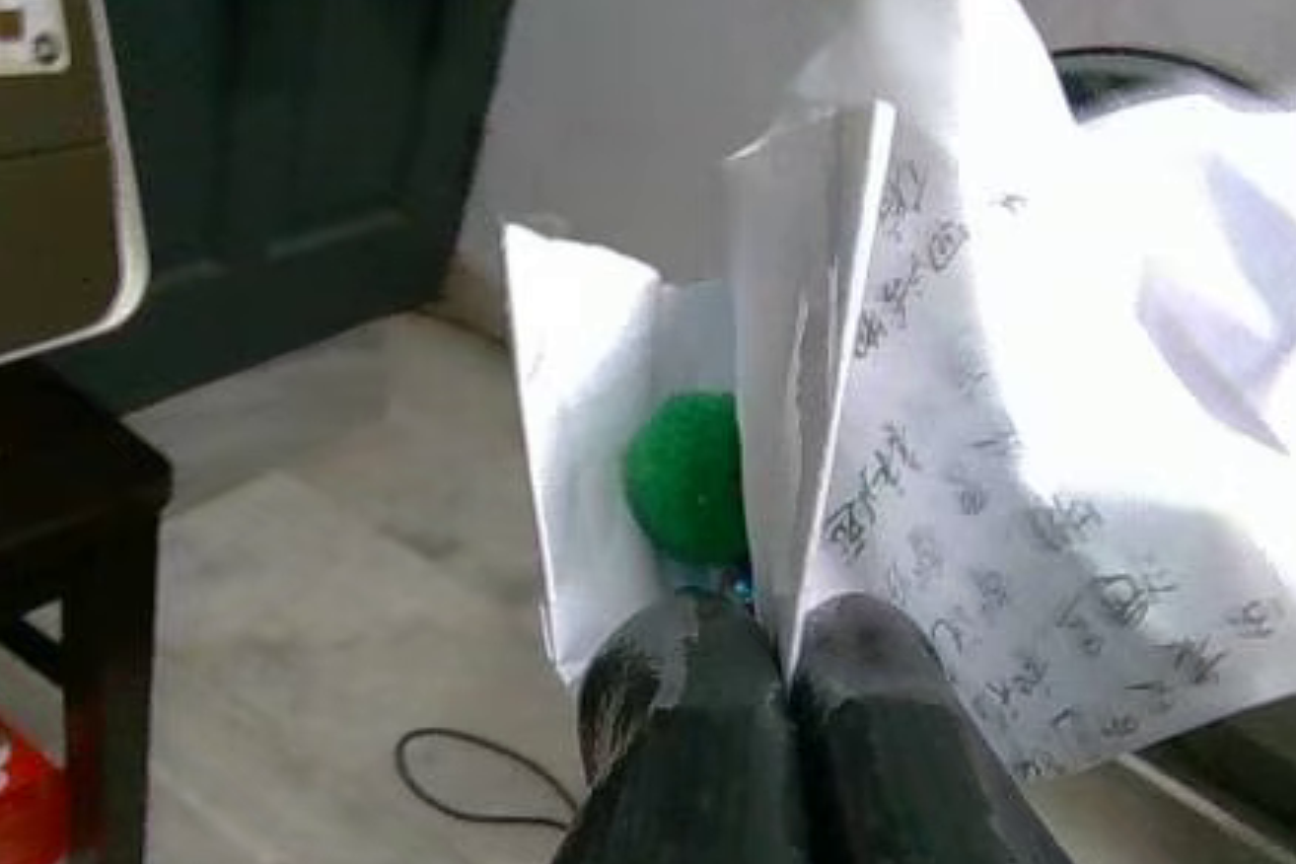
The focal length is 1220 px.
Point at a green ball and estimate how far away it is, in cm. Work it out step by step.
Position in the image: (684, 460)
Endpoints: (676, 394), (690, 563)
Size in pixels = √((690 − 676)² + (563 − 394)²) = 170 px
Physical size ≈ 1.7 cm
Distance from the camera = focal length × physical size ÷ size in pixels = 1220 × 1.7 ÷ 170 = 12.2 cm
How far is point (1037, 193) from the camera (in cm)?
11.5
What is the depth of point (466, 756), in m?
1.163
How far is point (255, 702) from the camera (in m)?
1.136
